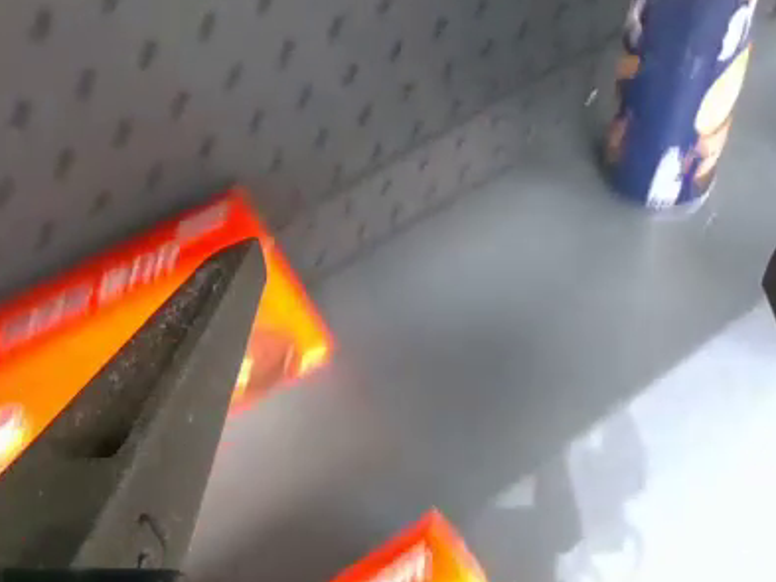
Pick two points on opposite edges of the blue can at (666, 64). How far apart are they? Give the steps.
Physical size ≈ 5.6 cm
Edge pixels: (623, 58), (742, 77)
Apparent size = √((742 - 623)² + (77 - 58)²) = 121 px
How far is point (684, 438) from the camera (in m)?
0.310
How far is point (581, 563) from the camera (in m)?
0.283
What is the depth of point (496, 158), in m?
0.400
